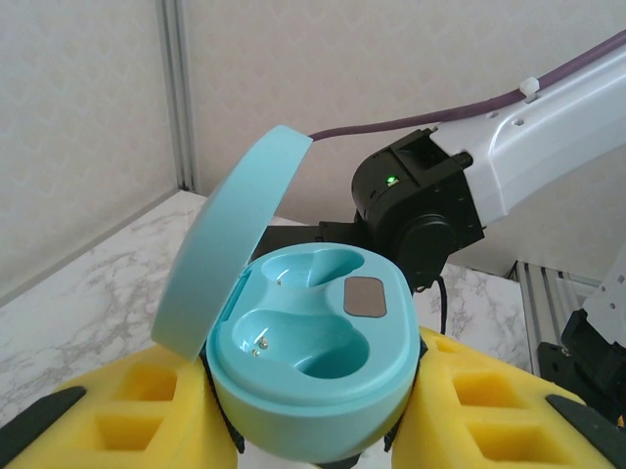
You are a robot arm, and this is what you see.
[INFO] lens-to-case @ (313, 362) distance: 8.3 cm
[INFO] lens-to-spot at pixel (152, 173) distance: 81.0 cm
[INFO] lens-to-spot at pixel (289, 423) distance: 6.5 cm
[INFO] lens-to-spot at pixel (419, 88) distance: 64.3 cm
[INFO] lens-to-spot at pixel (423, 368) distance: 7.4 cm
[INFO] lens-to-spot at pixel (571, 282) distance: 68.3 cm
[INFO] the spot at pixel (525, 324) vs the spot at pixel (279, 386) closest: the spot at pixel (279, 386)
